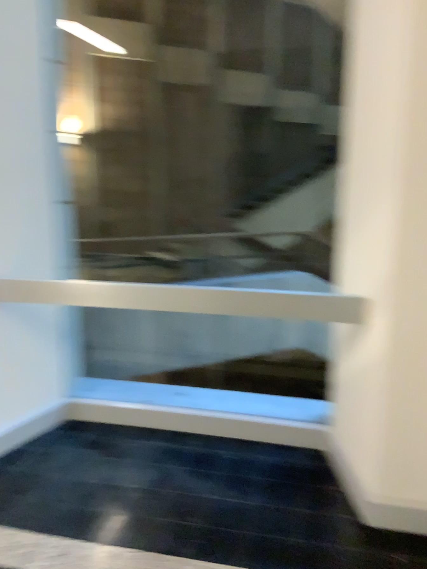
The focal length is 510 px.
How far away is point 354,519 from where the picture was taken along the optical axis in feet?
7.36

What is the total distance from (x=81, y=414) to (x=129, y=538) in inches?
44.7

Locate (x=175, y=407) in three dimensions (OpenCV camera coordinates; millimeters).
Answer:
(-224, 719, 3003)

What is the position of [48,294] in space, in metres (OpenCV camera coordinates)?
(-0.83, 0.05, 2.56)

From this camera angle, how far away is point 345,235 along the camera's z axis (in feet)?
7.97

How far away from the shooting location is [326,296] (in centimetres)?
231

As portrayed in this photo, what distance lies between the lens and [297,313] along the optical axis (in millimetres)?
2329

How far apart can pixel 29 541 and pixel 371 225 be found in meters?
1.91

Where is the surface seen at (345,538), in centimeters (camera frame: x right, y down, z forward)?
(54, 105, 213)

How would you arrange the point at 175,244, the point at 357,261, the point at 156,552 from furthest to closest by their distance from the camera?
1. the point at 175,244
2. the point at 357,261
3. the point at 156,552

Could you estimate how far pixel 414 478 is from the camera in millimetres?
2176

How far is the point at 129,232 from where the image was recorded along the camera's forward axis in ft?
15.0

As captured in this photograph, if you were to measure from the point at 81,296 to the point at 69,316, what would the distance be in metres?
1.00

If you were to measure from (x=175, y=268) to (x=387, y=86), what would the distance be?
10.3ft

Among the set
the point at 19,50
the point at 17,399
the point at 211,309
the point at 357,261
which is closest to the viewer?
the point at 357,261

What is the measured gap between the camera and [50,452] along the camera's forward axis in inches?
108

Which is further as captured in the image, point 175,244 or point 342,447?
point 175,244

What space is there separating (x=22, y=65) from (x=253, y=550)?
2.55 meters

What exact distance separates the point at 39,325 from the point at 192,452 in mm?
1126

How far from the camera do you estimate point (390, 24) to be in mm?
1899

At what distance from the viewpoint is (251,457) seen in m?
2.71

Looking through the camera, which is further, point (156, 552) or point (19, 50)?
point (19, 50)
